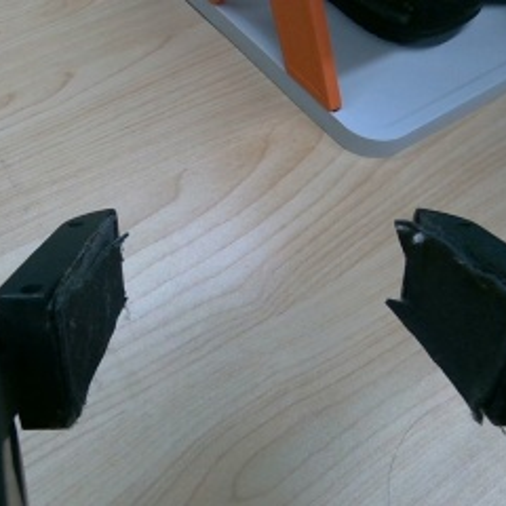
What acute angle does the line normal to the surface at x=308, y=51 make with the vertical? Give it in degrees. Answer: 88
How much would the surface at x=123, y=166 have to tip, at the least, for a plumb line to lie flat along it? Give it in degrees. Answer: 90
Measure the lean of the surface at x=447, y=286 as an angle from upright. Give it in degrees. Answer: 4
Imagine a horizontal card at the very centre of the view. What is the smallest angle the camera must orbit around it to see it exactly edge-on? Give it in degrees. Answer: 59
